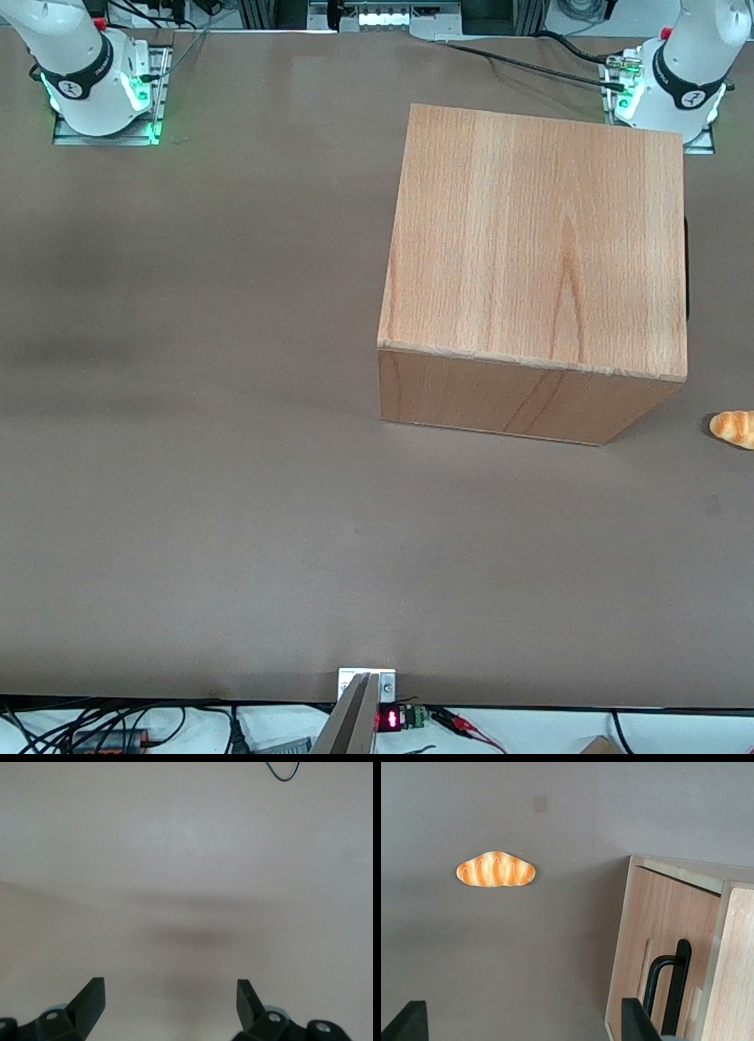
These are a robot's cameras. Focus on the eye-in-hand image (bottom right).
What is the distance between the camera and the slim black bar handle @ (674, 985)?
36.9 cm
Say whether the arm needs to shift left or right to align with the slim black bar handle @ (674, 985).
right
